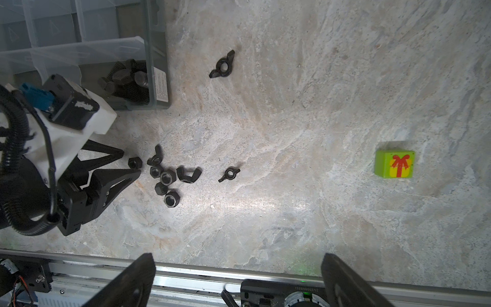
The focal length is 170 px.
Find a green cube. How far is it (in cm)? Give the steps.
Pixel: (394, 161)
Endpoints: (394, 149), (394, 177)
Apparent size = 177 - 149 = 28 px
Real size ≈ 3.1 cm
Depth = focal length · real size / apparent size = 170 · 3.1 / 28 = 18.8 cm
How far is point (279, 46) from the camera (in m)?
0.215
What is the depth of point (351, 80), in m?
0.207
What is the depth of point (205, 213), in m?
0.278
